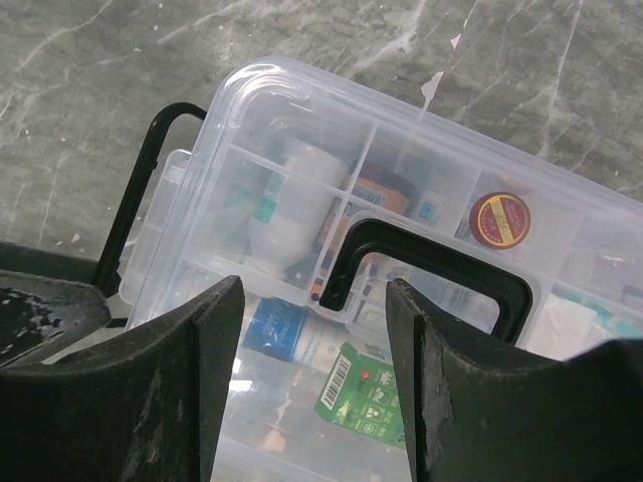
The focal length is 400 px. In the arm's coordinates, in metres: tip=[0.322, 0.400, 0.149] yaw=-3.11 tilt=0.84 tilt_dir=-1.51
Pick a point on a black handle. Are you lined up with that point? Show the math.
Black handle: pixel (369, 235)
Going straight down, the gripper lands at: (321, 280)
Gap right in the image ≈ 0.018 m
Gap up in the image ≈ 0.017 m
Image right, in the arm's axes = (cos(yaw), sin(yaw)) = (cos(-3.11), sin(-3.11)) = (-1.000, -0.032)
Image up, in the arm's axes = (-sin(yaw), cos(yaw)) = (0.032, -1.000)
Move = gap right × image right + gap up × image up = 0.018 × (-1.000, -0.032) + 0.017 × (0.032, -1.000) = (-0.017, -0.018) m
New position = tip + move = (0.322, 0.400) + (-0.017, -0.018) = (0.305, 0.382) m
Distance to move = √((-0.017)² + (-0.018)²) = 0.025 m
Lined up (within 0.02 m)? 0.025 ≥ 0.02, so no
